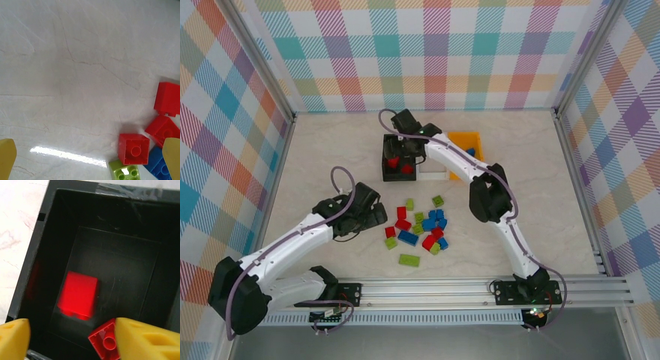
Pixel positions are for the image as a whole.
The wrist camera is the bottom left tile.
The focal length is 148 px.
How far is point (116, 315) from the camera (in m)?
0.168
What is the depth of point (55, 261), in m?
0.156
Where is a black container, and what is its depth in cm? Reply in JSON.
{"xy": [35, 258], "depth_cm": 12.1}
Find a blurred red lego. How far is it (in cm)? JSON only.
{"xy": [78, 294], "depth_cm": 14.2}
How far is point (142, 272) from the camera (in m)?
0.164
